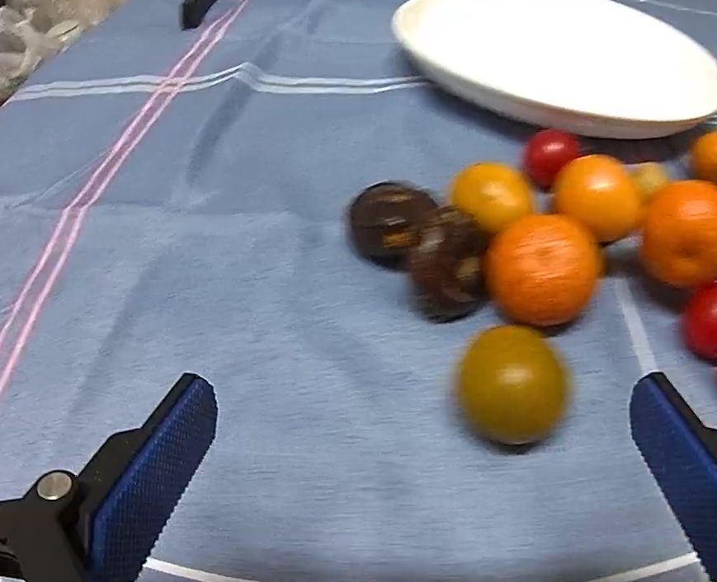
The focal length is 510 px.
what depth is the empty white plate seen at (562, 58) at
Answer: 13.6 inches
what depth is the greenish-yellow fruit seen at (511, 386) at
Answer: 5.8 inches
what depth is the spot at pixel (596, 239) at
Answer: 7.5 inches
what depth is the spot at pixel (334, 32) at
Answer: 15.3 inches
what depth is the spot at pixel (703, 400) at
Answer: 6.4 inches
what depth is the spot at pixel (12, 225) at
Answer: 9.8 inches
